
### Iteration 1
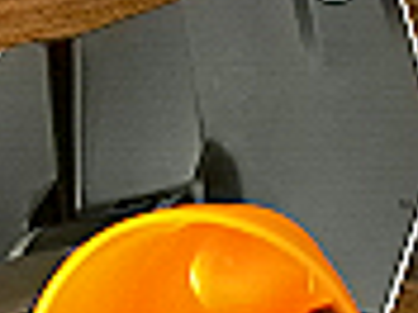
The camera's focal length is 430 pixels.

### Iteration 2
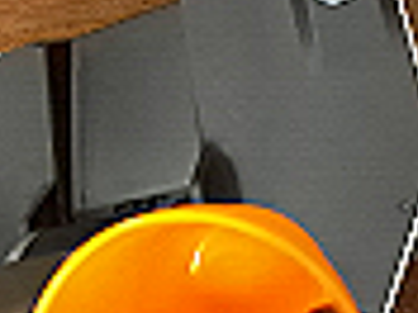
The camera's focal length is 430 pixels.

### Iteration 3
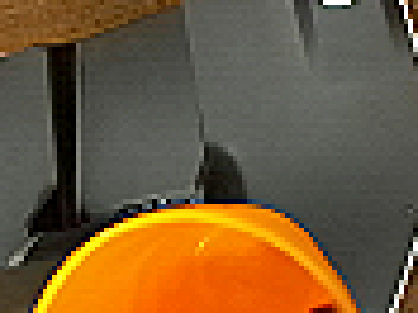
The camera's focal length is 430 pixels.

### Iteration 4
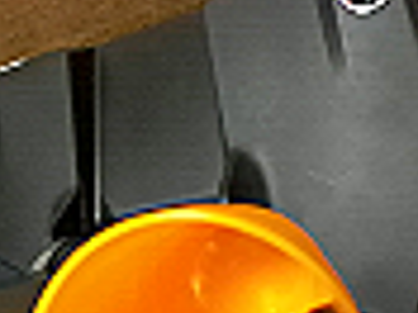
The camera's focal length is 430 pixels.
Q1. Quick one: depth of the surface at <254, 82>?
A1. about 44.6 cm

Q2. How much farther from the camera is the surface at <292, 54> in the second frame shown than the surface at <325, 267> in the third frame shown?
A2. 30.5 cm

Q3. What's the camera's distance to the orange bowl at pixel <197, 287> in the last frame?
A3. about 17.6 cm

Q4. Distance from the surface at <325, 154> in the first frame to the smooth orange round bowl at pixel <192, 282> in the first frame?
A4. about 27.3 cm

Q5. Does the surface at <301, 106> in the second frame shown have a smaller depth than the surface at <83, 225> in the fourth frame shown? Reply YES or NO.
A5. YES

